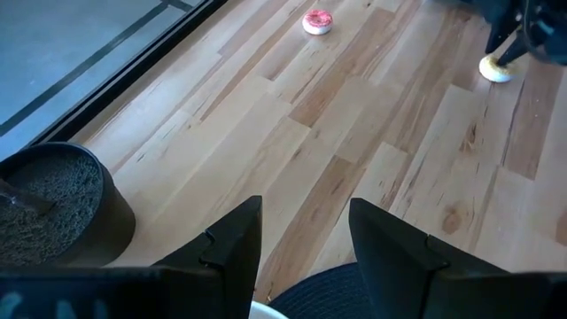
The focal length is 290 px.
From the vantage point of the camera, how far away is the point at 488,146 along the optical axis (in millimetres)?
373

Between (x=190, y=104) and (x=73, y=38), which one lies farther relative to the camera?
(x=73, y=38)

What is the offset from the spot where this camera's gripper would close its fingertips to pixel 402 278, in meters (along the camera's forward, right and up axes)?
(-0.039, 0.019, -0.010)

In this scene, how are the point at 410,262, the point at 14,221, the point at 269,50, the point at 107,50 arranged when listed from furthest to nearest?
the point at 107,50 → the point at 269,50 → the point at 14,221 → the point at 410,262

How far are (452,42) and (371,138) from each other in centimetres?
24.5

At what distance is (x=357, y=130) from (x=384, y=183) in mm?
82

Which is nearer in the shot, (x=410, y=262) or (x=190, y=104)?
(x=410, y=262)

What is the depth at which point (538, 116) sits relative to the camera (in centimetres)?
39.4

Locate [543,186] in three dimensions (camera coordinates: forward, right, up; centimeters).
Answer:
(34.5, 31.4, -2.9)

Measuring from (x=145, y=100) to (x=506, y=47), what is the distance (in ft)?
1.806

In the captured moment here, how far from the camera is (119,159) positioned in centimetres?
37.7

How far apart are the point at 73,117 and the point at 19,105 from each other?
1682 mm

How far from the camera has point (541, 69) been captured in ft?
1.431

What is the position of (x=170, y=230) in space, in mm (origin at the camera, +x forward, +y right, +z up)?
(331, -133, -79)

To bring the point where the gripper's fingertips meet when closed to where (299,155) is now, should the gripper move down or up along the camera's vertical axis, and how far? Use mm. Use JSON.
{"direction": "up", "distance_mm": 28}

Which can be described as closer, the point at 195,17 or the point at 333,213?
the point at 333,213

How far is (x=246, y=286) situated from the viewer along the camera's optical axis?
80 mm

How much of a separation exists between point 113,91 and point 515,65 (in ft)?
2.009

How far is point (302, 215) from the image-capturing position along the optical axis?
0.335 meters

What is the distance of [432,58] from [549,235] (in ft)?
0.945

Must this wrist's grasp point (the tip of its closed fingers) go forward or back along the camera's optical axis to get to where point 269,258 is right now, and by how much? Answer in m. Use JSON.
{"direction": "forward", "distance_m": 0.204}

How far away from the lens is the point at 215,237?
0.234 feet

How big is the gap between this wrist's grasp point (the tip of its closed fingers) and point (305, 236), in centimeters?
22.4

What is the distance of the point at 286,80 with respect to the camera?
436 millimetres

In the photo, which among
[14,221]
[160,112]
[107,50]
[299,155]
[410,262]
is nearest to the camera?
[410,262]

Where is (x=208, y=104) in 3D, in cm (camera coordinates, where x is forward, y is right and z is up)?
(41.7, -11.2, 8.5)

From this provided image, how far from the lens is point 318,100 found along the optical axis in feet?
1.363
